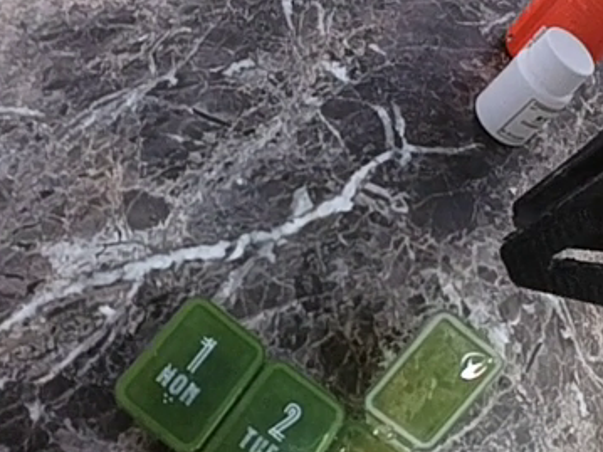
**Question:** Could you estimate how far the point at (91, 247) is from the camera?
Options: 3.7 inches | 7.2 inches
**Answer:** 7.2 inches

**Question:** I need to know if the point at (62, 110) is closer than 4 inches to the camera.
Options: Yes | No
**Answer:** No

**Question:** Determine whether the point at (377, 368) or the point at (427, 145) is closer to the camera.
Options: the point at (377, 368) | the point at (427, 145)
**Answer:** the point at (377, 368)

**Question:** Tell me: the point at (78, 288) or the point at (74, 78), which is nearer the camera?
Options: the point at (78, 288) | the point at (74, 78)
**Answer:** the point at (78, 288)

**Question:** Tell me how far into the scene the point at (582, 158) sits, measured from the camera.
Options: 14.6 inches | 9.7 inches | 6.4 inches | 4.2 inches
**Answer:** 6.4 inches

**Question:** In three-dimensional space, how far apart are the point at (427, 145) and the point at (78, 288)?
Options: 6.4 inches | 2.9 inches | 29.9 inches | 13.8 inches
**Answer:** 6.4 inches

